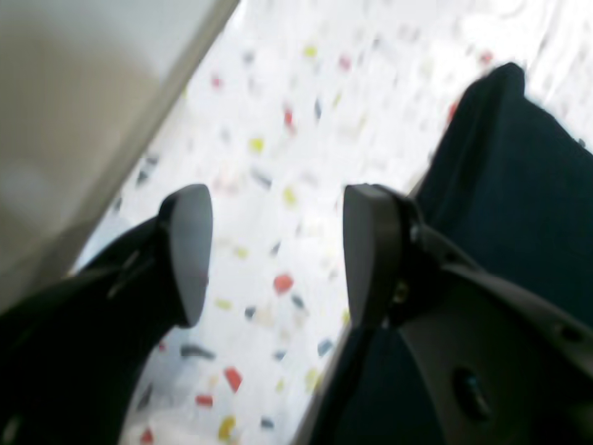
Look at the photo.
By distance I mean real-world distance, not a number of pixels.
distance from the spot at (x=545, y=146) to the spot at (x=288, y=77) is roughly 0.222 meters
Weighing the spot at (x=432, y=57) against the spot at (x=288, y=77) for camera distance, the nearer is the spot at (x=288, y=77).
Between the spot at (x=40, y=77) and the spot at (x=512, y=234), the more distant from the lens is the spot at (x=512, y=234).
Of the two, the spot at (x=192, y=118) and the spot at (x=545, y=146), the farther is the spot at (x=545, y=146).
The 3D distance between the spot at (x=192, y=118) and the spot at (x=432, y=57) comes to 0.185 meters.
